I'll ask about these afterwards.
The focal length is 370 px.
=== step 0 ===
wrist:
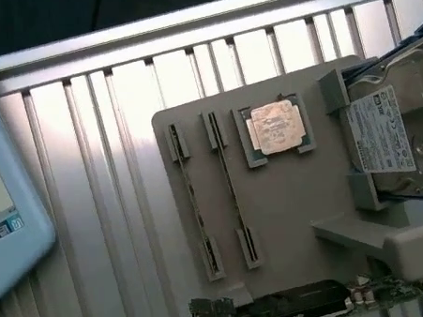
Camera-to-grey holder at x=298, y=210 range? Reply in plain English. Along the camera's viewing axis, the grey holder at x=298, y=210 is 34.7 centimeters out.
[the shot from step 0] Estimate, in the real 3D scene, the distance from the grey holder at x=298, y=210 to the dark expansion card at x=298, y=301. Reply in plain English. Between the grey holder at x=298, y=210 and the dark expansion card at x=298, y=301, the distance is 8.9 centimeters.
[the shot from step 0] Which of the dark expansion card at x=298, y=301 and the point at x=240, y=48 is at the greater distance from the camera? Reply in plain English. Of the dark expansion card at x=298, y=301 and the point at x=240, y=48, the camera is farther from the point at x=240, y=48.
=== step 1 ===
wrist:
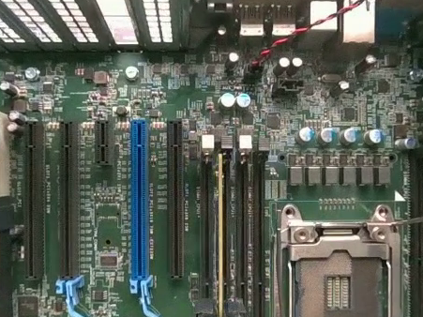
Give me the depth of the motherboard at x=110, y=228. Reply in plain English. The motherboard at x=110, y=228 appears at a camera distance of 21.2 centimeters.
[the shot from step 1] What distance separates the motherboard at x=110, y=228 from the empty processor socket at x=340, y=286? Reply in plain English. The segment joining the motherboard at x=110, y=228 and the empty processor socket at x=340, y=286 has a length of 14.0 centimeters.
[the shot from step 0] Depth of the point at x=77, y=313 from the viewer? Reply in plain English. The distance from the camera to the point at x=77, y=313 is 32.9 centimeters.
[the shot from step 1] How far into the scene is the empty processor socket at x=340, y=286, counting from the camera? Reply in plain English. The empty processor socket at x=340, y=286 lies at roughly 21.7 centimeters from the camera.
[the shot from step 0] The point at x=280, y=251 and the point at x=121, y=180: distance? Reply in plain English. Measured in 3D, the distance from the point at x=280, y=251 to the point at x=121, y=180 is 16.2 centimeters.
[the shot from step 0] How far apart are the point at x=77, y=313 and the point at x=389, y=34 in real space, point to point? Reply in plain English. The vector from the point at x=77, y=313 to the point at x=389, y=34 has a length of 40.1 centimeters.
